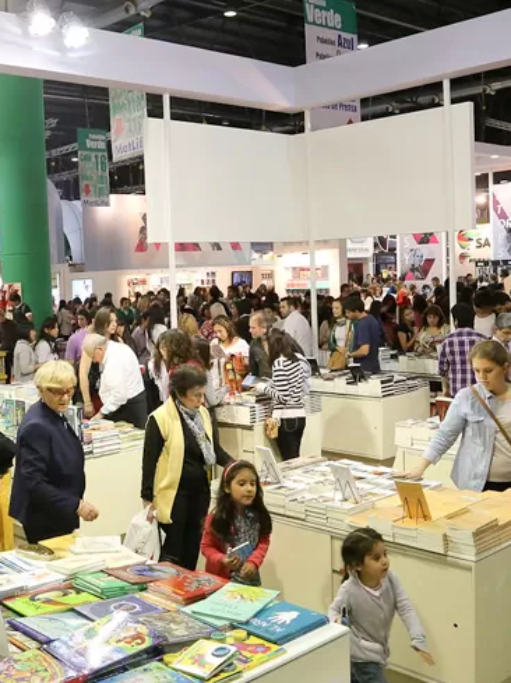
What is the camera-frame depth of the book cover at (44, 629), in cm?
261.5
